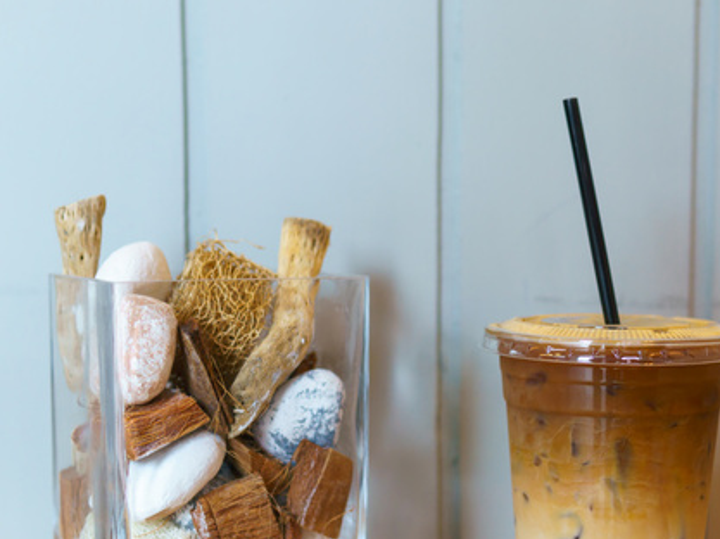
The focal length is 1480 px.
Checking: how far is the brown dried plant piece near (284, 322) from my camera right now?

I'd say 538 millimetres.

